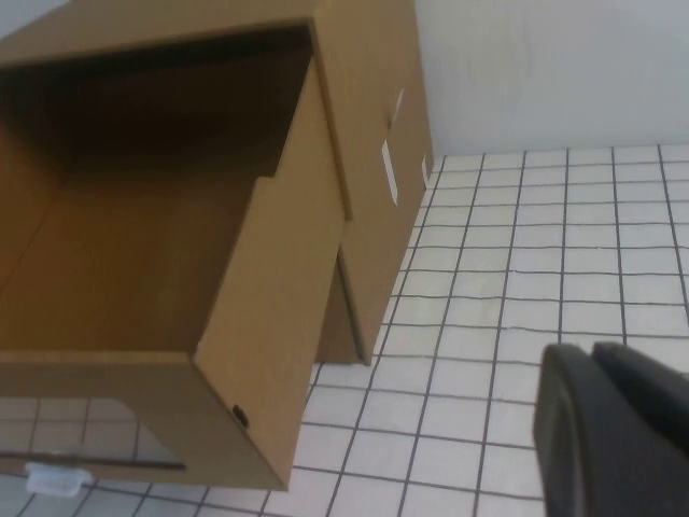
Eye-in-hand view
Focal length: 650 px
Operator: Which of these is closer to the viewer: the spot seen at column 269, row 323 or the spot at pixel column 446, row 383?
Robot: The spot seen at column 269, row 323, by the look of it.
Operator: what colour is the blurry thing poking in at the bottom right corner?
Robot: dark grey or black
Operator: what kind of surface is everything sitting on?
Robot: it's a white surface with a grid of dark lines, like tiles.
Operator: The spot at pixel column 435, row 237 is how far from the spot seen at column 269, row 323?
Robot: I get 15.0 in.
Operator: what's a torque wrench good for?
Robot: it tightens bolts or nuts to a set amount of torque.
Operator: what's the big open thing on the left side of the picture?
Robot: an open cardboard box
Operator: Tell me how far into the scene the spot at pixel column 186, row 27 sits, measured from the camera.
Robot: Roughly 16.5 in from the viewpoint.
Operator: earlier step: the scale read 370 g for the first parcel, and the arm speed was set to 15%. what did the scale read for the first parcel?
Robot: 370 g
